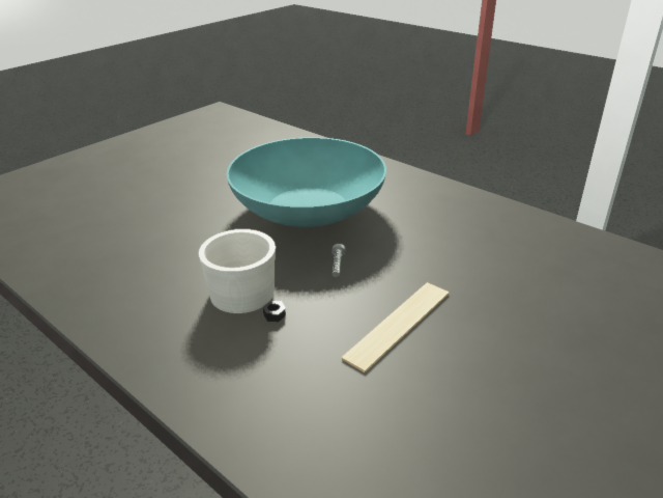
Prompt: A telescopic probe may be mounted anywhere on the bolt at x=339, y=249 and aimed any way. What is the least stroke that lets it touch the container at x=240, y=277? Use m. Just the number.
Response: 0.06

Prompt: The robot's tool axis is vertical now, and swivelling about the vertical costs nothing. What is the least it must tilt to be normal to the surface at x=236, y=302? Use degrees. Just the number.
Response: 85

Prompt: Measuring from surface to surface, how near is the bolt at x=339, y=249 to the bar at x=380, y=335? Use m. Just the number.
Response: 0.08

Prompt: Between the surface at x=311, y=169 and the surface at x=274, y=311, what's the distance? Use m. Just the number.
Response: 0.28

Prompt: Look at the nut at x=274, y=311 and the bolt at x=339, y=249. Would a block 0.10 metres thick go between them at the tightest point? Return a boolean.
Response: False

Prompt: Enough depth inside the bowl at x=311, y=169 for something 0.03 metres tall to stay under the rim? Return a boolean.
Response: True

